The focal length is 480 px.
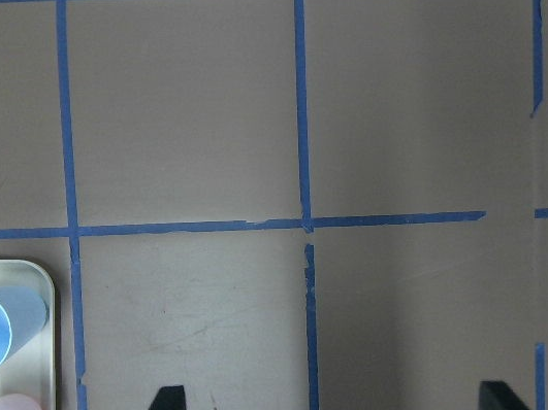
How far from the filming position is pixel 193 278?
1.626 ft

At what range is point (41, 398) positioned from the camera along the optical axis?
498 millimetres

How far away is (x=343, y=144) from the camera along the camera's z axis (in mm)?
491

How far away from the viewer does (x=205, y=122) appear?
1.619 ft

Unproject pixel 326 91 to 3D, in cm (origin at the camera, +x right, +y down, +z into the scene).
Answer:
(5.4, -11.7, 49.0)

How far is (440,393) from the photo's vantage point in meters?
0.492

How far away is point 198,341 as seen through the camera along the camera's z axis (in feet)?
1.628

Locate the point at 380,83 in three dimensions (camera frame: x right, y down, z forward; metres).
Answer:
(0.109, -0.124, 0.489)

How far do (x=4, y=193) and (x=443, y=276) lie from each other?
45.9 centimetres

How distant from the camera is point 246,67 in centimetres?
49.2

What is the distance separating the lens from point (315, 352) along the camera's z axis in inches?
19.44

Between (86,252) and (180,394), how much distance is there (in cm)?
39.2

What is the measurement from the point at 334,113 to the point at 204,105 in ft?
0.436

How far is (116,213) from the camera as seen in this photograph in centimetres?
49.6

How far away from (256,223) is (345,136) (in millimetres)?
128

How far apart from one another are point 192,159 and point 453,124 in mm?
271

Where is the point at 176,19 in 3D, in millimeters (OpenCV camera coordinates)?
(-98, -188, 492)

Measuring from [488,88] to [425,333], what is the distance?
0.263 meters
